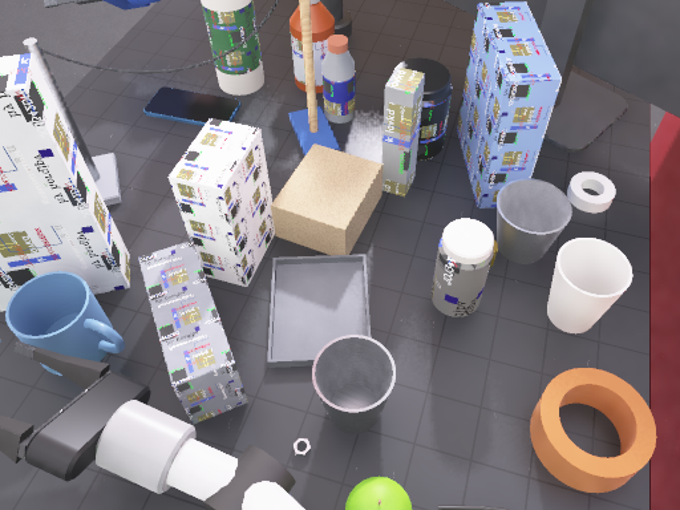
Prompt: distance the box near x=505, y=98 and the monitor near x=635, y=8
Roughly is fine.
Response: 265 mm

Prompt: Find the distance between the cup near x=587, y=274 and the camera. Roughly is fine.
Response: 712 mm

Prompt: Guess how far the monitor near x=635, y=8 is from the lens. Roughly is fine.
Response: 775 mm

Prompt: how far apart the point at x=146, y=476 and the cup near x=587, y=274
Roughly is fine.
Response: 519 mm

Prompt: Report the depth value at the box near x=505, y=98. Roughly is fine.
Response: 684 mm

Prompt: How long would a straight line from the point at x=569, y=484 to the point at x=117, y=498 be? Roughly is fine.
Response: 448 mm

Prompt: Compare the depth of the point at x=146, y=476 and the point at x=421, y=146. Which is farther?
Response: the point at x=421, y=146

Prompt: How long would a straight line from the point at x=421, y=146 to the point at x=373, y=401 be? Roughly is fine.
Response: 381 mm

